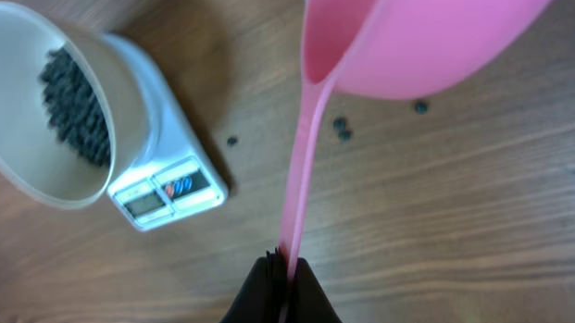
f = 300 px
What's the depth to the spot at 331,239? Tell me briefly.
Somewhere near 32.6 cm.
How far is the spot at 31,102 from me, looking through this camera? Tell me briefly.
It's about 30.3 cm away.
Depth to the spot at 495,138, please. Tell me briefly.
Depth: 24.4 cm.
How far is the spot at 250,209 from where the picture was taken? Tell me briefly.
Depth: 34.3 cm.
